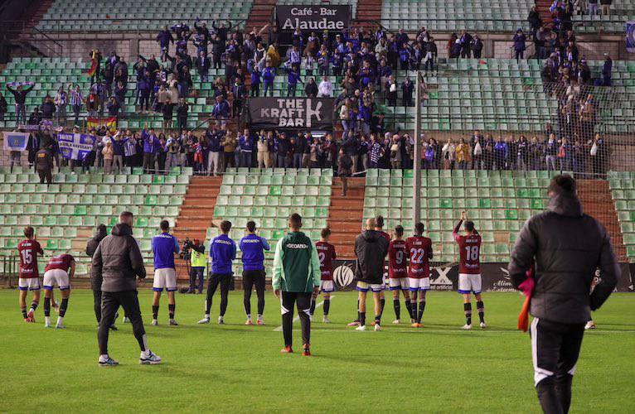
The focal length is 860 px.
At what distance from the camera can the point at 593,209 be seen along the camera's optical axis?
3234 centimetres

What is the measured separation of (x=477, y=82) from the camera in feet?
129

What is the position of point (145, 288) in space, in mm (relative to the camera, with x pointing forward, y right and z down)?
(29766, -5923, 2812)

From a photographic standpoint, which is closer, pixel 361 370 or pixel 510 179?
pixel 361 370

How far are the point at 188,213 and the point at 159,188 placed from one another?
1900 millimetres

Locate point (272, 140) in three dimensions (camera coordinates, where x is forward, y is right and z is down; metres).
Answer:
(35.03, -1.83, -2.70)

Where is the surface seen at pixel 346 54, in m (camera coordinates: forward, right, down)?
(38.09, 1.26, -6.74)

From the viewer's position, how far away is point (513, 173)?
33531mm

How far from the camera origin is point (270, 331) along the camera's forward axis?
52.6ft

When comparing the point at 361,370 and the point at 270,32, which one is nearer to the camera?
the point at 361,370

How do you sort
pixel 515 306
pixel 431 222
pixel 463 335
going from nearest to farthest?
1. pixel 463 335
2. pixel 515 306
3. pixel 431 222

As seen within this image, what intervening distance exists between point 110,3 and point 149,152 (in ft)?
56.5

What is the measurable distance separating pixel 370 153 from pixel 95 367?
925 inches

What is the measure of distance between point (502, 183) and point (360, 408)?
83.9 ft

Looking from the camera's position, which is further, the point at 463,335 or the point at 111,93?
the point at 111,93

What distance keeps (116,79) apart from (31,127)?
466cm

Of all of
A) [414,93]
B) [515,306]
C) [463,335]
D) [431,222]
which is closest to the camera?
[463,335]

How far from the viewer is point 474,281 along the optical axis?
16.7 metres

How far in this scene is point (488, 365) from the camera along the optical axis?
38.3ft

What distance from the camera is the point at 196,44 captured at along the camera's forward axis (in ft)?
130

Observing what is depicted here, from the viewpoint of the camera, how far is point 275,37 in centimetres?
4100

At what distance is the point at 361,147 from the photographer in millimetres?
34062

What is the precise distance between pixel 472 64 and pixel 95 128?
17472mm
